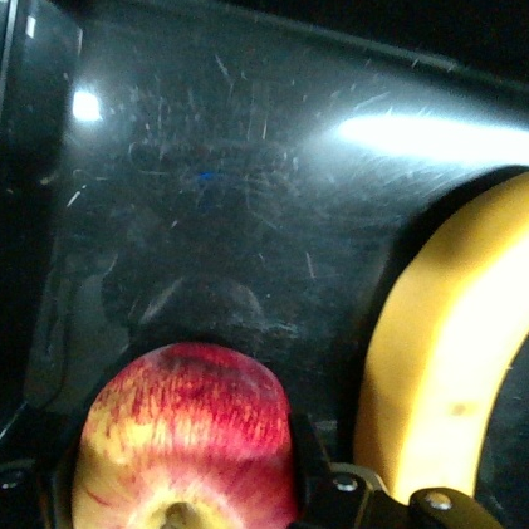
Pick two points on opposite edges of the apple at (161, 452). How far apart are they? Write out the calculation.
True size ≈ 5.4 cm
Opposite edges: (79, 452), (290, 452)
Size in the image = 290 − 79 = 211 px
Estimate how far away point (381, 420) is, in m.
0.165
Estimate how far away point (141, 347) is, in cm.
18.9
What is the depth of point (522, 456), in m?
0.200
